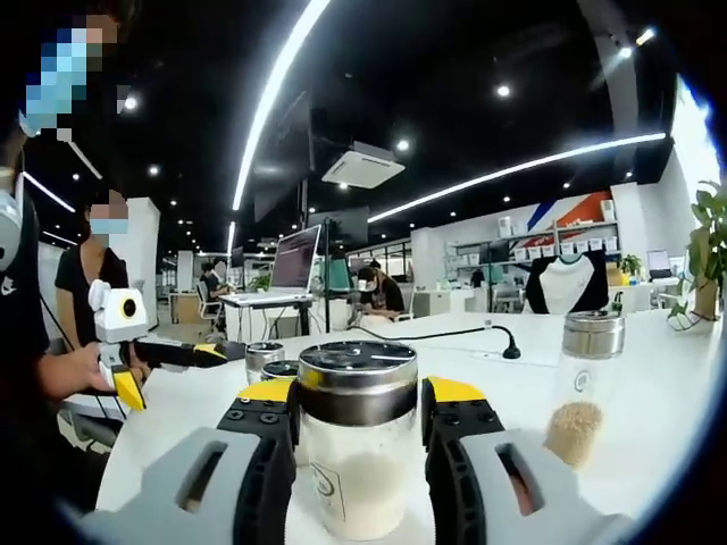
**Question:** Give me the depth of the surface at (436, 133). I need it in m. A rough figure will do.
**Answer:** Looks like 2.9 metres.

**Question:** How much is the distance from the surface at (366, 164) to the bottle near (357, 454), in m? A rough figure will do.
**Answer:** Estimated: 3.4 metres.

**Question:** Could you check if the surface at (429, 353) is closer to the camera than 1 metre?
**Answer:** yep

